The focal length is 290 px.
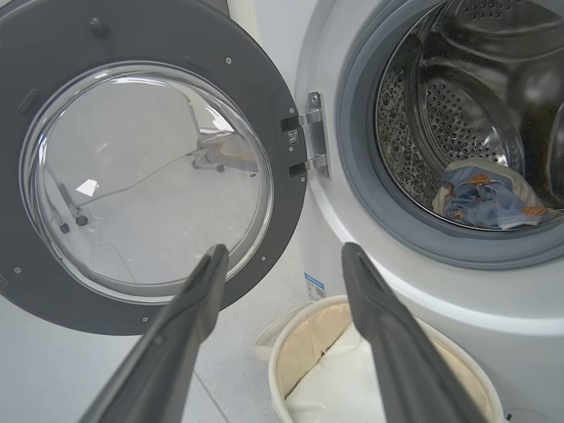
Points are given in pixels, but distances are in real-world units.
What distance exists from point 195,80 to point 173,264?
0.263 m

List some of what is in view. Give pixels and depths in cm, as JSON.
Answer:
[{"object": "steel drum", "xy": [478, 141], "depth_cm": 61.1}]

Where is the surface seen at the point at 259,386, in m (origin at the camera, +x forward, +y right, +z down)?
(0.601, -0.049, 0.367)

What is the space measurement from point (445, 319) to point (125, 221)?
0.470 m

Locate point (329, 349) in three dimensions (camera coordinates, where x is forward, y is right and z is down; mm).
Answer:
(544, 88, 262)

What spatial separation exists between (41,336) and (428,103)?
4.029 feet

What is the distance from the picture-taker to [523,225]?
36.6 centimetres

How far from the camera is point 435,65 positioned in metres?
0.591

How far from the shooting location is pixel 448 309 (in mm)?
416

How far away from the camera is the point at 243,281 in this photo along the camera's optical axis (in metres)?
0.495

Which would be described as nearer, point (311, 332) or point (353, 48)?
point (353, 48)

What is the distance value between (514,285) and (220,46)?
466mm

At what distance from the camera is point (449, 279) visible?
410mm

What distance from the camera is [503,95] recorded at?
0.538 metres

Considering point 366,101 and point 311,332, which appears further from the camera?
point 311,332

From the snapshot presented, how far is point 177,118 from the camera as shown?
1.202 ft

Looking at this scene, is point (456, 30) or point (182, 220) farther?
point (456, 30)

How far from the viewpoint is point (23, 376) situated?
71.4 cm
